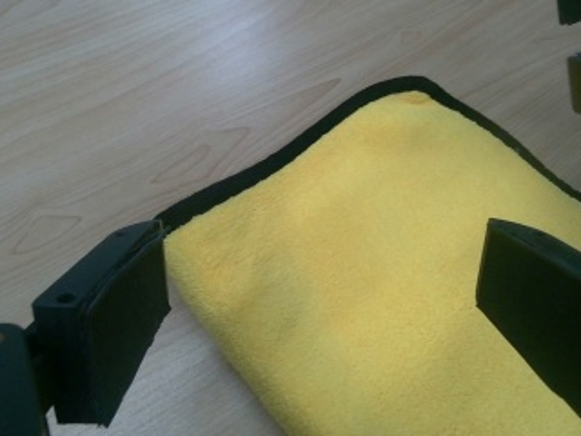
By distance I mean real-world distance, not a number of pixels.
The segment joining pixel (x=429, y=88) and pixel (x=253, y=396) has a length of 19.4 cm.
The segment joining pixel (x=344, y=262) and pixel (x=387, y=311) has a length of 2.8 cm.
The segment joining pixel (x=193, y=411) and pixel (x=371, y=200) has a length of 12.3 cm.
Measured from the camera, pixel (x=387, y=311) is 17.0 cm away.
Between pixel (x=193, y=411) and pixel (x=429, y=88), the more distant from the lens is pixel (x=429, y=88).
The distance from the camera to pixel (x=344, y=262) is 17.9 cm.
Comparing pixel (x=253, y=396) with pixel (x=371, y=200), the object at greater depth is pixel (x=371, y=200).
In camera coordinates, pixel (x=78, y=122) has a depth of 21.3 cm.
